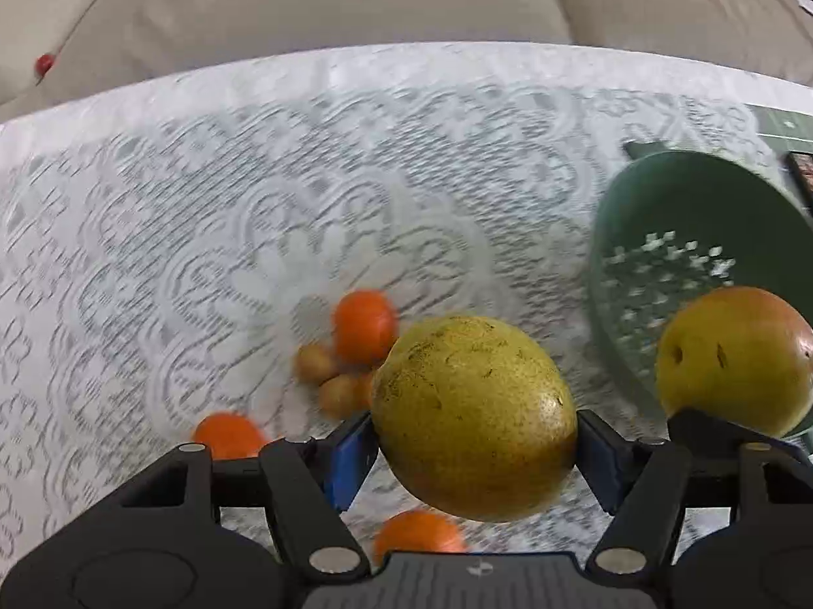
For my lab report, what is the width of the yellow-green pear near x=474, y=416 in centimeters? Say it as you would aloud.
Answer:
five centimetres
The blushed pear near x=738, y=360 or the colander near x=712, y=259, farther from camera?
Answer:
the colander
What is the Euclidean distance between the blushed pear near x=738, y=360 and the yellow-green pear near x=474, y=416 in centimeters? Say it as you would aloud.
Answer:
nine centimetres
